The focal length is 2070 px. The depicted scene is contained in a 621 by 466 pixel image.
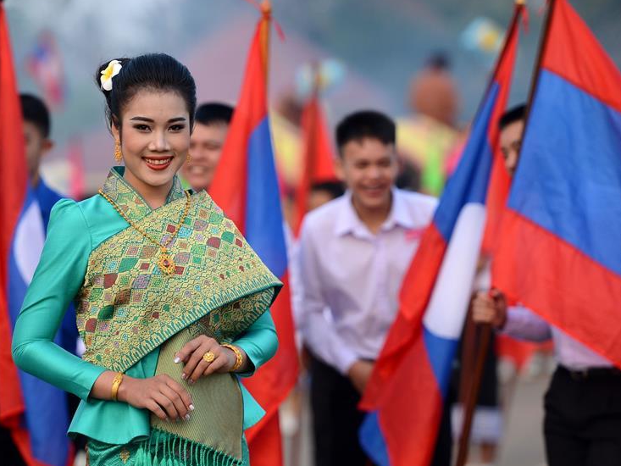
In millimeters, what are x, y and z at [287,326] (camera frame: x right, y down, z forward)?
(-99, 406, 8959)

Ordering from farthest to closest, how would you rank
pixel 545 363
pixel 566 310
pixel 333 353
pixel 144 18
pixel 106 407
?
pixel 144 18, pixel 545 363, pixel 333 353, pixel 566 310, pixel 106 407

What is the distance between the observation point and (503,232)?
8082mm

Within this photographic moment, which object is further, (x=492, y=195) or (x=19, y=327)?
(x=492, y=195)

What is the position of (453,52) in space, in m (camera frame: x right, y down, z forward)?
(4.89, -6.17, 70.57)

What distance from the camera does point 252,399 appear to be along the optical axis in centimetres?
596

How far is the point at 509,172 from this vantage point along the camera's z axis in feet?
29.2

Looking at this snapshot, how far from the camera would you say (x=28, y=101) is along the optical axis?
9762 millimetres

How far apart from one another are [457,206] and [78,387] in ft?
13.2

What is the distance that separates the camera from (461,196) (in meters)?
9.02

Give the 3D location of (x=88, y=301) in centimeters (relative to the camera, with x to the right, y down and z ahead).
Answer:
(-58, 18, 539)

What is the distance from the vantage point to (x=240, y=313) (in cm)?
564

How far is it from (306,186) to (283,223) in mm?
7392

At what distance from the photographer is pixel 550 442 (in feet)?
26.6

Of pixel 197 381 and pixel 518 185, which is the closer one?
pixel 197 381

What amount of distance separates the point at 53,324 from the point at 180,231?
420 mm

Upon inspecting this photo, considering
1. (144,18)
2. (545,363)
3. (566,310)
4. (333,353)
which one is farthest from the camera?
(144,18)

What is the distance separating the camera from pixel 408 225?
33.5 ft

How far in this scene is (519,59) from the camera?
221 ft

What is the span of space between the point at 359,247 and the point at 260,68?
4.26 ft

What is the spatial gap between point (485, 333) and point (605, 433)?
68 cm

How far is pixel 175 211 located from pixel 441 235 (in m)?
3.65
